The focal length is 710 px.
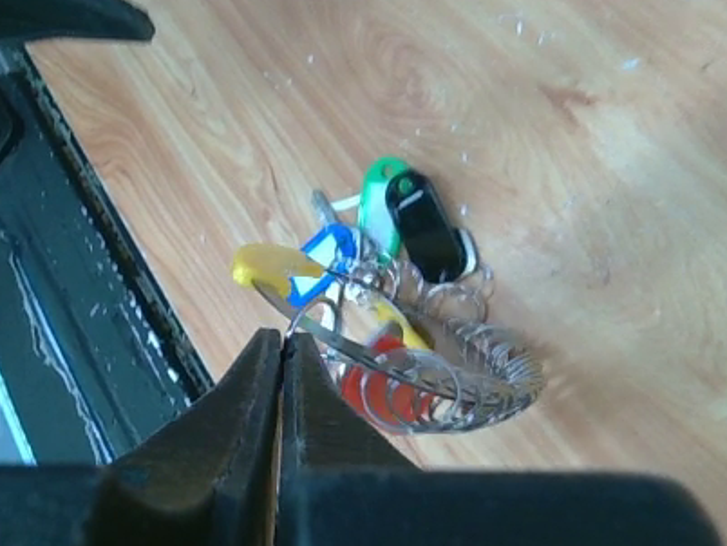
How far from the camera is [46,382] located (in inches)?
15.75

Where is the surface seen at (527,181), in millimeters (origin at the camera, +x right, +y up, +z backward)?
(62, 35, -272)

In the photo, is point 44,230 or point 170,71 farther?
point 44,230

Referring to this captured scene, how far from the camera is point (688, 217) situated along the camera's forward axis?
0.243 meters

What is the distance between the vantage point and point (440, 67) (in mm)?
295

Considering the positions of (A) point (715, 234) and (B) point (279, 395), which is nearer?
(B) point (279, 395)

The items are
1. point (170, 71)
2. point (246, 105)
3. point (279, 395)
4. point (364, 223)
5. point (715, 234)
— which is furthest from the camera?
point (170, 71)

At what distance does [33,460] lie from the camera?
0.401 m

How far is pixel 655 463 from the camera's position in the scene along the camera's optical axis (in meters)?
0.242

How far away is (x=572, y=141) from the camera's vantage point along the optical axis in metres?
0.265

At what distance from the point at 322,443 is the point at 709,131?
0.685 ft

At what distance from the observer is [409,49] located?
0.992 feet

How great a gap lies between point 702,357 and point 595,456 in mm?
49

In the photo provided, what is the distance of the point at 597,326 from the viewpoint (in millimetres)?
255

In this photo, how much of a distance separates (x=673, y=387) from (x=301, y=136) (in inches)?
7.41

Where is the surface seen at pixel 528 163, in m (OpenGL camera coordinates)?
(0.063, 0.042, -0.272)

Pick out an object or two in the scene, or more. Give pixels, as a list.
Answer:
- thin silver ring (445, 306)
